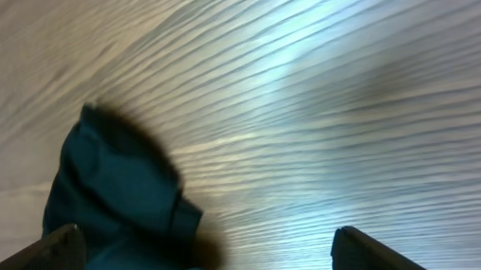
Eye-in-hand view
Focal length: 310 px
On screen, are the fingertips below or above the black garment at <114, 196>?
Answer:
Below
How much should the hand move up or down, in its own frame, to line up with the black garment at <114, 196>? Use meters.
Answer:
Down: 0.126m
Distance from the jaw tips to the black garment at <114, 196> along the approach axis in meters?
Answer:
Approximately 0.191m
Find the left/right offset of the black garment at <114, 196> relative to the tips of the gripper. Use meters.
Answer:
Left: 0.099m
